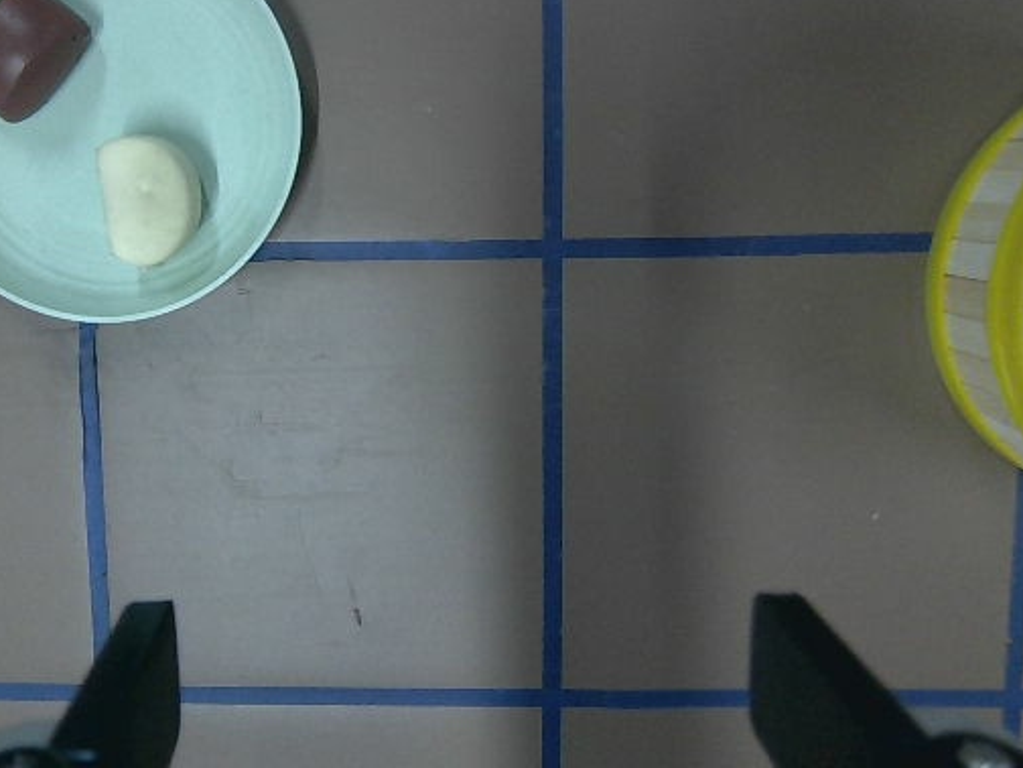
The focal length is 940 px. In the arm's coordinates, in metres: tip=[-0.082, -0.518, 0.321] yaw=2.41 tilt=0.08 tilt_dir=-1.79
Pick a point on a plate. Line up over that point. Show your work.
Plate: pixel (187, 61)
Where the gripper would land: (438, 364)
Gap right in the image ≈ -0.123 m
Gap up in the image ≈ 0.157 m
Image right, in the arm's axes = (cos(yaw), sin(yaw)) = (cos(2.41), sin(2.41)) = (-0.744, 0.668)
Image up, in the arm's axes = (-sin(yaw), cos(yaw)) = (-0.668, -0.744)
Move = gap right × image right + gap up × image up = -0.123 × (-0.744, 0.668) + 0.157 × (-0.668, -0.744) = (-0.013, -0.199) m
Target = tip + move = (-0.082, -0.518) + (-0.013, -0.199) = (-0.095, -0.717) m
Length of the move = √((-0.013)² + (-0.199)²) = 0.199 m
Lined up to begin with (within 0.02 m)? 0.199 ≥ 0.02, so no
